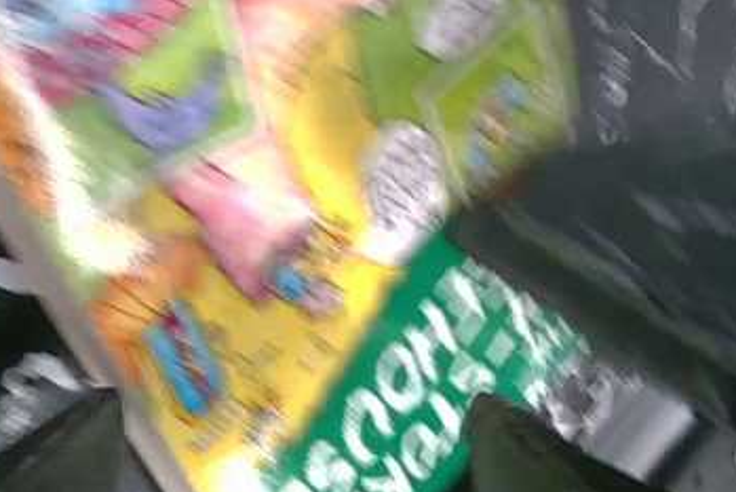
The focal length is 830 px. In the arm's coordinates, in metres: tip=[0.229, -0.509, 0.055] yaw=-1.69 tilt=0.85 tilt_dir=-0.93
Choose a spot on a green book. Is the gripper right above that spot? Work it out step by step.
Green book: pixel (218, 41)
Spot straight below the gripper: (267, 395)
Error right in the image ~ -0.013 m
Error up in the image ~ 0.065 m
Image right, in the arm's axes = (cos(yaw), sin(yaw)) = (cos(-1.69), sin(-1.69)) = (-0.119, -0.993)
Image up, in the arm's axes = (-sin(yaw), cos(yaw)) = (0.993, -0.119)
Move = error right * image right + error up * image up = -0.013 * (-0.119, -0.993) + 0.065 * (0.993, -0.119) = (0.066, 0.005) m
New position = tip + move = (0.229, -0.509) + (0.066, 0.005) = (0.295, -0.504) m
Length of the move = sqrt(0.066**2 + 0.005**2) = 0.066 m
Lined up (within 0.02 m)? 0.066 >= 0.02, so no
